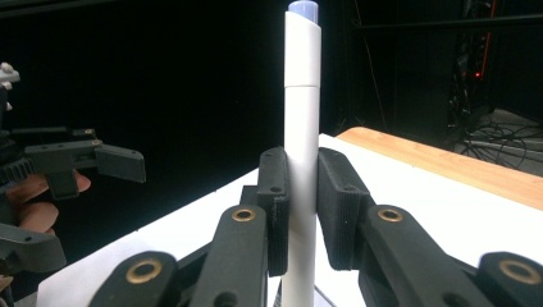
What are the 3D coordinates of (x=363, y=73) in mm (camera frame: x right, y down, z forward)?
(452, -397, 1359)

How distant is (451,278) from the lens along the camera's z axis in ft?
0.157

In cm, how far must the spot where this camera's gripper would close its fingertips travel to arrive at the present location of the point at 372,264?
5.1

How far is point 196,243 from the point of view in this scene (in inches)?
14.20

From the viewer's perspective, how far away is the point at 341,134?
1.931 feet

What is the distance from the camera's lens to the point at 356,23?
126.3 centimetres

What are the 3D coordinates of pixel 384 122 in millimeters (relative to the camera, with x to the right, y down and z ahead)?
(594, -168, 1444)

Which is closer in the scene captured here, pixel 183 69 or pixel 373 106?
pixel 183 69

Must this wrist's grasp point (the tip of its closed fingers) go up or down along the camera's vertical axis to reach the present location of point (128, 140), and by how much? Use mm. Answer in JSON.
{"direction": "up", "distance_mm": 54}

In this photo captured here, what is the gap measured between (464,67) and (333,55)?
84.0 centimetres

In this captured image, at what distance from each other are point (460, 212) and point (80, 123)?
939 mm

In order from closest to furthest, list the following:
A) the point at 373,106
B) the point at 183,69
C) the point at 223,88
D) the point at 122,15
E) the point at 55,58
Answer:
the point at 55,58 < the point at 122,15 < the point at 183,69 < the point at 223,88 < the point at 373,106

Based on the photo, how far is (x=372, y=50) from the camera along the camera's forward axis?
1.310 meters

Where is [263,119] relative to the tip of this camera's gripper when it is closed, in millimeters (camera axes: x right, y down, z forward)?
(-42, -159, 1098)

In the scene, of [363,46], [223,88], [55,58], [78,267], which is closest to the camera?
[78,267]

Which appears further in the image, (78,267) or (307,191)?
(78,267)

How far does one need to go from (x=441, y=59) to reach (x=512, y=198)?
1156 millimetres

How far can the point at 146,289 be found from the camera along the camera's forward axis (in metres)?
0.050

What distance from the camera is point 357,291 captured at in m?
0.266

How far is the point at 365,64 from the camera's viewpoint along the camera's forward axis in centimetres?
133.6

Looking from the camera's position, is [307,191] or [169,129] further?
[169,129]

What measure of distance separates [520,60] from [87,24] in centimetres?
191.8

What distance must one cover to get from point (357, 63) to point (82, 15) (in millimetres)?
1098

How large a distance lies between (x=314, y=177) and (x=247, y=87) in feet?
3.517

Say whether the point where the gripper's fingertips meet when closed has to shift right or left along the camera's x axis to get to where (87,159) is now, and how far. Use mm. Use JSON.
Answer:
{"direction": "left", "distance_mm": 154}

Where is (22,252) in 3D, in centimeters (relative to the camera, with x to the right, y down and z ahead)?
(-12.3, 4.9, 13.7)

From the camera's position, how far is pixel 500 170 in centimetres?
39.8
